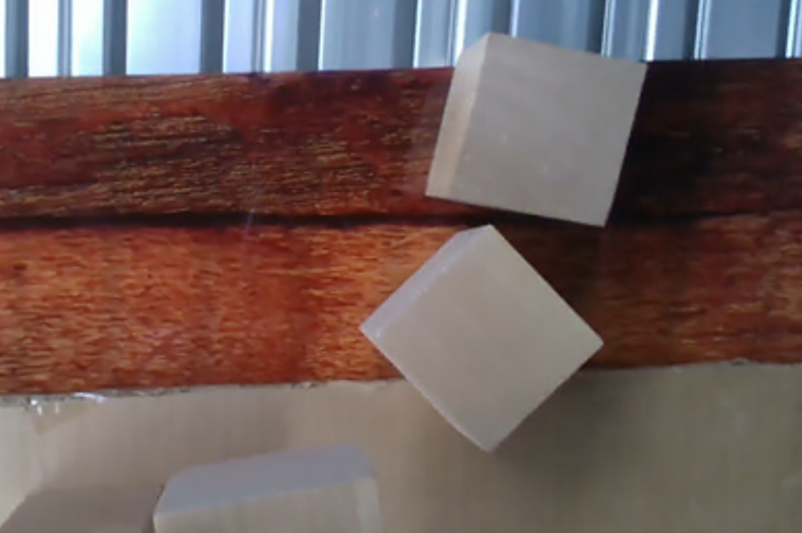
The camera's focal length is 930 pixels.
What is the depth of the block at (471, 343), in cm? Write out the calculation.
Physical size ≈ 6.0 cm
Edges: (422, 391), (540, 278)
Apparent size = √((540 - 422)² + (391 - 278)²) = 163 px
Depth = focal length · physical size / apparent size = 930 · 6.0 / 163 = 34.2 cm
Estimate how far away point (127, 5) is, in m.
0.386
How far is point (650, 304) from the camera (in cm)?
40.3
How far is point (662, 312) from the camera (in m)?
0.404
